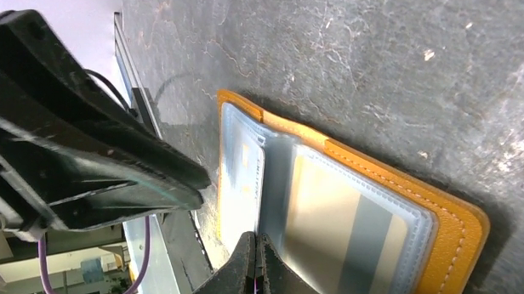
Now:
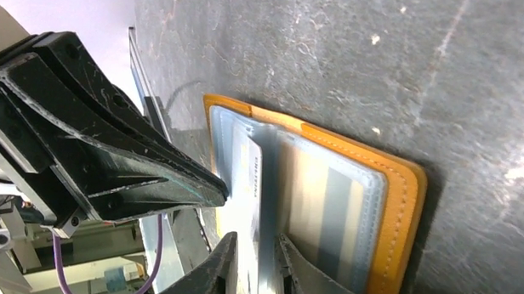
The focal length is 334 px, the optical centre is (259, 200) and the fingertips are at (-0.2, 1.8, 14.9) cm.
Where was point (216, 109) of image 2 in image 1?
[228, 107]
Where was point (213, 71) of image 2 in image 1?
[218, 69]
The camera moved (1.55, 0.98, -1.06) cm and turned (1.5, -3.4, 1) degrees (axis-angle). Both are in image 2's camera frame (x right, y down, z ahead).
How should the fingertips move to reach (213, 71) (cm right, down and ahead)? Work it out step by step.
Same point in image 1: (218, 69)
Lens distortion: small
Corrected for the turn = (218, 69) rotated by (-1.5, 3.4, -1) degrees = (236, 80)
Shift in x = 236 − 213 = 23 px
Pixels from centre = 236 − 259 = -23 px
Depth = (focal length × move right − pixels from centre × move ahead) ÷ shift = (334 × 1.55 − (-23) × (-1.06)) ÷ 23 = (517.7 − 24.38) ÷ 23 = 493.32 ÷ 23 = 21.4 cm
Right of the camera = (x − centre x) × depth ÷ focal length = (213 − 259) × 21.4 ÷ 334 = -2.9 cm
Down from the camera = (y − centre y) × depth ÷ focal length = (71 − 200) × 21.4 ÷ 334 = -8.3 cm
Offset = (right, down, depth) − fingertips = (-2.9, -8.3, 21.4) − (-0.2, 1.8, 14.9) = (-2.7, -10.1, 6.5) cm
Between the fingers? no
